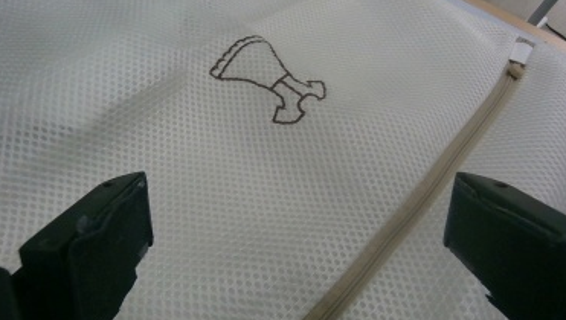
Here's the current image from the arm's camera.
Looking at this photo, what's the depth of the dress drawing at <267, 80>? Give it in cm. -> 22.0cm.
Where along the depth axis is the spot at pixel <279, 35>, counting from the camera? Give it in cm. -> 25.2cm.
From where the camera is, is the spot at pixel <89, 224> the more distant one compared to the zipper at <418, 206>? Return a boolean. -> False
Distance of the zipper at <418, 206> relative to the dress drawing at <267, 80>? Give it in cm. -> 12.1cm.
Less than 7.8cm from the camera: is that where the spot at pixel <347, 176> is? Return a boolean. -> False
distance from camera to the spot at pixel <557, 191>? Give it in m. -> 0.206m.
